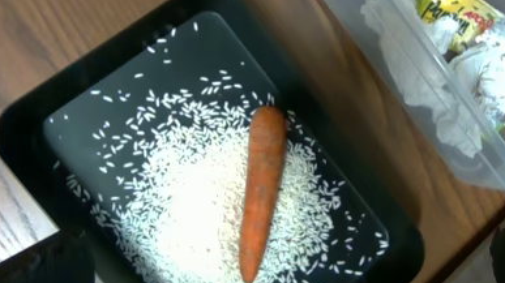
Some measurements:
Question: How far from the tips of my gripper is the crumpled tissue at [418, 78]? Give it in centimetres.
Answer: 24.3 cm

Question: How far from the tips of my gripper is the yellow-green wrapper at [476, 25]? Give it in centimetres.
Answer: 31.7 cm

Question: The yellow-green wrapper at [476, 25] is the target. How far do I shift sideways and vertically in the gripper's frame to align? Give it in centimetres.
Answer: 15.6 cm to the right, then 2.8 cm down

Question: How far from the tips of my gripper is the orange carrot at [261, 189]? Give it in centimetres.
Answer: 21.9 cm

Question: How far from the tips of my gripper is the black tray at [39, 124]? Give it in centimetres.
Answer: 27.2 cm

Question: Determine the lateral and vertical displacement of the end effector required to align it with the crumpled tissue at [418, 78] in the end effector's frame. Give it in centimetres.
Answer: 9.5 cm to the right, then 5.2 cm down

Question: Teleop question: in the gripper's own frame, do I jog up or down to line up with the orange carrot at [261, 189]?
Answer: down

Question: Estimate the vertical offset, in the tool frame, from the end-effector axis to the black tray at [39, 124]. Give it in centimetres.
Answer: 7.6 cm down

